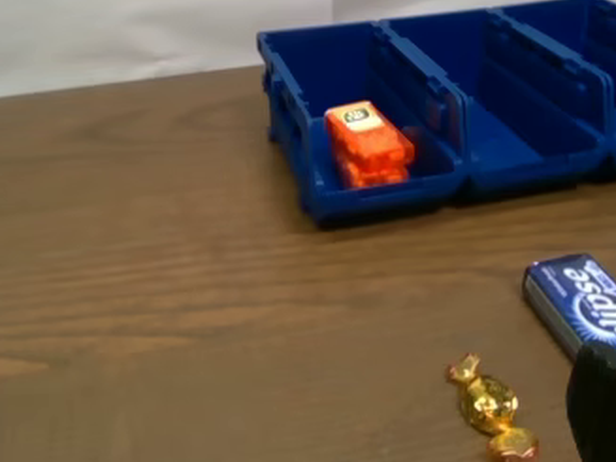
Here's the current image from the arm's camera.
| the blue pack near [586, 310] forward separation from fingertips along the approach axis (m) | 0.169 |
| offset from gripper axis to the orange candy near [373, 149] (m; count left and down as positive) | [-0.054, 0.102] |
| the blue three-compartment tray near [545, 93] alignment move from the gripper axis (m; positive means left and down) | [-0.183, 0.086] |
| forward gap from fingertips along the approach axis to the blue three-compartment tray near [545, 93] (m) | 0.355 |
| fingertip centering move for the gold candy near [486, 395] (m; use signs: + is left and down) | [-0.093, 0.146] |
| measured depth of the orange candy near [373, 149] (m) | 0.396 |
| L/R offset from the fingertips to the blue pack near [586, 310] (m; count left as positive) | -0.148 |
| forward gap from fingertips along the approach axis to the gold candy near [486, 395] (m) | 0.131 |
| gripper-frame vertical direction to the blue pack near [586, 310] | down |
